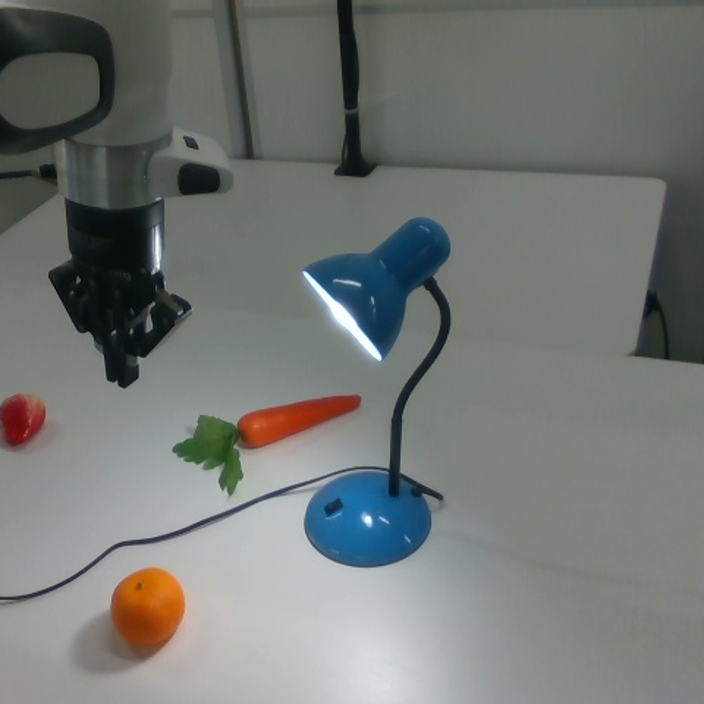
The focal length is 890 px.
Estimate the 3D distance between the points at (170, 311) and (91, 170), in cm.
13.1
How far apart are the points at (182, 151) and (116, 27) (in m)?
0.103
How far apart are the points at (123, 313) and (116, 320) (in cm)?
1.3
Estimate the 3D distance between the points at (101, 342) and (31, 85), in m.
0.264
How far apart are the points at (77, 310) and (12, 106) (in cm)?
24.2
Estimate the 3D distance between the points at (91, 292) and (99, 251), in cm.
5.9
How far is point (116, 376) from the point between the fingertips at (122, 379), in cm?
0.6
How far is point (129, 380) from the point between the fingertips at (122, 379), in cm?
1.8
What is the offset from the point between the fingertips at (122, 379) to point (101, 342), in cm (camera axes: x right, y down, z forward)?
-1.3, -3.2, -2.8
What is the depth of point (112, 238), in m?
0.655
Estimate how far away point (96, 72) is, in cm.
55.2
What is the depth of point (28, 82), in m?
0.527
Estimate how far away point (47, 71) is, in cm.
53.0
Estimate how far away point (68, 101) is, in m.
0.547
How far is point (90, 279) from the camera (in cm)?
70.6
